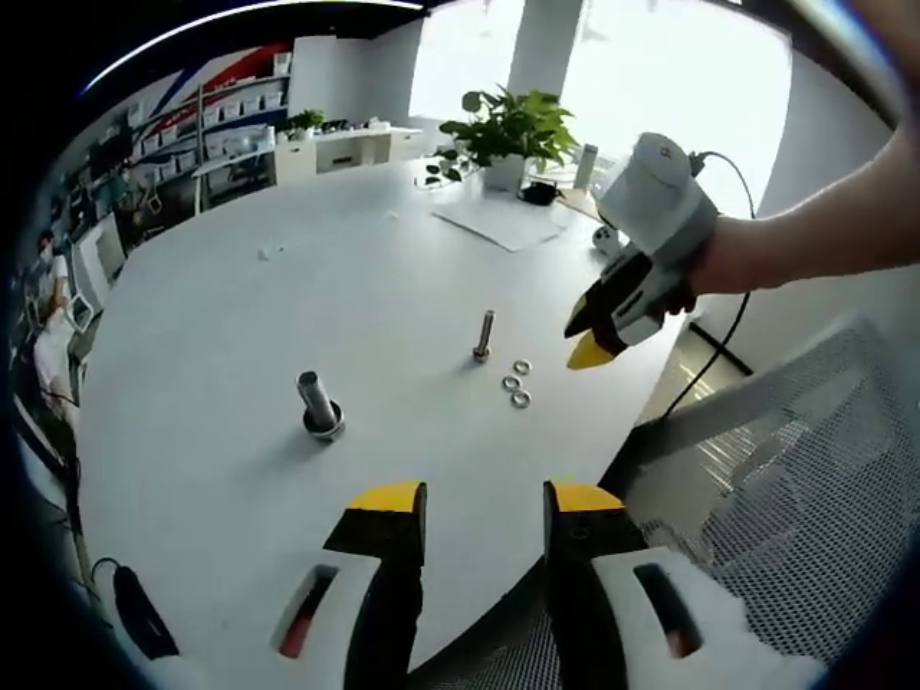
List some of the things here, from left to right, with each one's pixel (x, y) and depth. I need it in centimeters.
1. white cabinet: [293, 161], 205.1 cm
2. green potted plant: [306, 121], 214.5 cm
3. large metal bolt: [322, 417], 21.6 cm
4. white cabinet: [404, 145], 273.2 cm
5. small metal bolt: [482, 351], 32.4 cm
6. green potted plant: [505, 130], 69.9 cm
7. white paper sheet: [513, 224], 64.8 cm
8. metal ring: [521, 398], 30.1 cm

